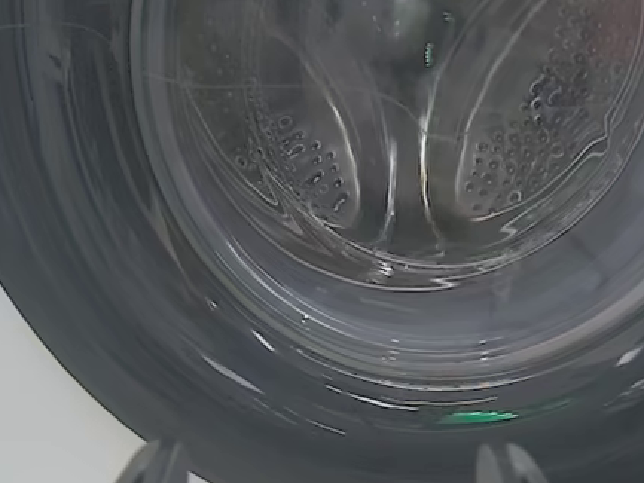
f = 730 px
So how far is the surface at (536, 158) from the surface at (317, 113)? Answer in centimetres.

12.1 cm

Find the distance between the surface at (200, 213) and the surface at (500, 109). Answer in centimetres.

17.5 cm

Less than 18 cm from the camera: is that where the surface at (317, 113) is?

nope

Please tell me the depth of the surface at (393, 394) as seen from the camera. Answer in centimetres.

41.5 cm

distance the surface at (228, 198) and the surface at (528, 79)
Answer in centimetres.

17.6 cm

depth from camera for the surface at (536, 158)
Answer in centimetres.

40.2 cm

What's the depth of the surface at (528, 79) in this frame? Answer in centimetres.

38.7 cm

